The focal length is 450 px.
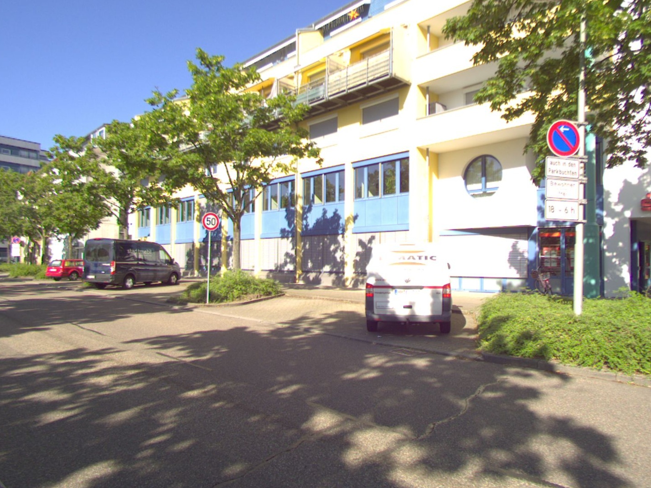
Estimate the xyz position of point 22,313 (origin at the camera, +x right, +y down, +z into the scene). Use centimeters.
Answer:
(-856, 191, 1310)

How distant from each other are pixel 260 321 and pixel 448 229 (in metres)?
11.9

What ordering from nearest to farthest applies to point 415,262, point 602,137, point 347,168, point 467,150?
point 415,262, point 602,137, point 467,150, point 347,168

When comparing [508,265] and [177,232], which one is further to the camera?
[177,232]

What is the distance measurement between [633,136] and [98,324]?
562 inches

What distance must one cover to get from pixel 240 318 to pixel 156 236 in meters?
30.7

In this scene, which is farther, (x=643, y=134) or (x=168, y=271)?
(x=168, y=271)

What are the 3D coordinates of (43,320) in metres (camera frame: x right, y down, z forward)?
(-7.07, 1.87, 11.66)

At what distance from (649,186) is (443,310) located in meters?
12.6

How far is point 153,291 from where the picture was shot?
22158 mm

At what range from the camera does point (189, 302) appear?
1580cm

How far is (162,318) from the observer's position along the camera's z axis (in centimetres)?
1205

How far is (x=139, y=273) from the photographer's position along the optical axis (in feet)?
77.5

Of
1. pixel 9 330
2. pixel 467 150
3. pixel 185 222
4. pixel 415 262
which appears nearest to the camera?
pixel 415 262

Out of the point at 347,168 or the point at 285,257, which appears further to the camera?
the point at 285,257

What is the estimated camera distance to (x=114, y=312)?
13697 millimetres

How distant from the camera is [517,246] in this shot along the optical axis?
1905 centimetres

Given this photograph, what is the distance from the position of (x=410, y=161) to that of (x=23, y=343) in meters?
18.6

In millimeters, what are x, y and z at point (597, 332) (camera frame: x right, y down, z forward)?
(3930, 1238, 6430)

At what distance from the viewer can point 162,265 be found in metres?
25.3

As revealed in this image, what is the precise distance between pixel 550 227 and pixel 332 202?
10.6m

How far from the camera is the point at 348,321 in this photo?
11472mm

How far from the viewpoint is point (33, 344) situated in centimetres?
822
